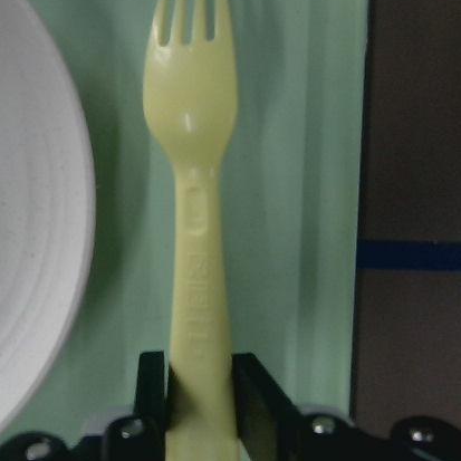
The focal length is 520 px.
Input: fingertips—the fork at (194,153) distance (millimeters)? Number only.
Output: 73
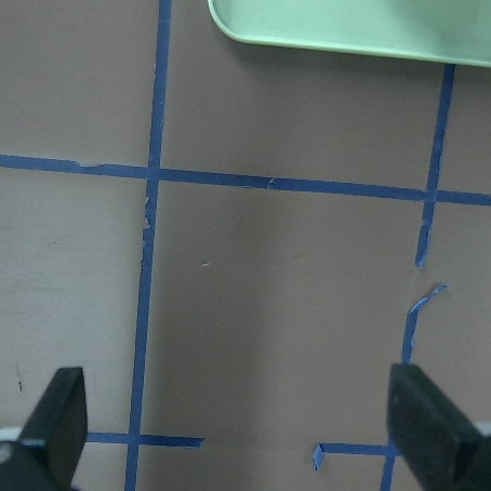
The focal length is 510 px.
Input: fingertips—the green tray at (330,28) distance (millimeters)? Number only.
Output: 348
